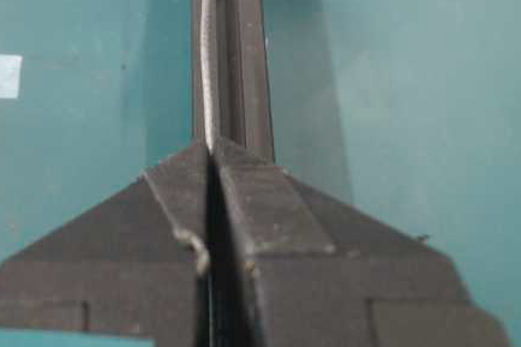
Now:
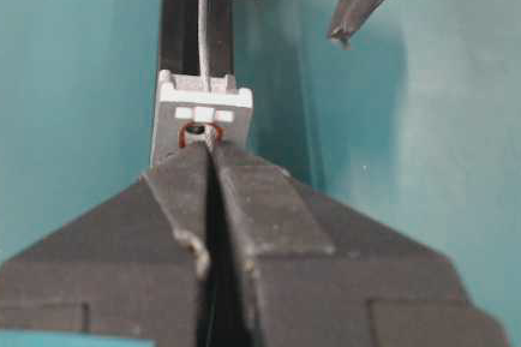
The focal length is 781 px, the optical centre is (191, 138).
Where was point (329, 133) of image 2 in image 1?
out of view
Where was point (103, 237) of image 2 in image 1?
on the gripper
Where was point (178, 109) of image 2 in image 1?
out of view
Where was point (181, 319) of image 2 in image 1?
on the gripper
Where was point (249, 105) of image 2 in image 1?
out of view
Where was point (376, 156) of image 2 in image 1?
out of view
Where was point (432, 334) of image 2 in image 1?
on the gripper
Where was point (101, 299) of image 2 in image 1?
on the gripper
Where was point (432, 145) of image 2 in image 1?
out of view
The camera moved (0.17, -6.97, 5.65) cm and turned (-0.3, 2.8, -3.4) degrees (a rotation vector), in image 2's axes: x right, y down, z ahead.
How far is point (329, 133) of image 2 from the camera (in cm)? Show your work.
Match in image 1: out of view, so can't triangulate
Depth by eye ~ 23.4 cm
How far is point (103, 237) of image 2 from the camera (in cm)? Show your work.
Match in image 1: it moves with the camera, so can't triangulate
Depth by eye ~ 9.2 cm
